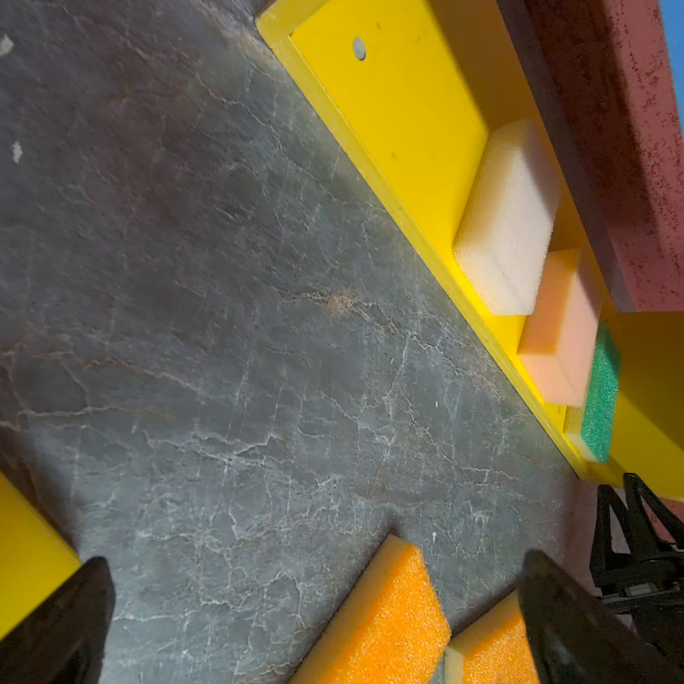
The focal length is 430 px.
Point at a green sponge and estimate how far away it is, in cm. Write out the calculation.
Location: (590, 421)
Edge pixels: (584, 458), (602, 322)
Apparent size = sqrt((602 - 584)^2 + (458 - 322)^2) = 137 px
Actual size ≈ 12.6 cm
Depth = focal length * actual size / apparent size = 430 * 12.6 / 137 = 39.5 cm
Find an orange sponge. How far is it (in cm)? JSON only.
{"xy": [365, 670], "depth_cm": 20.4}
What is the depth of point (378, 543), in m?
0.243
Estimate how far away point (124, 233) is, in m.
0.152
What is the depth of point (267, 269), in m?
0.193
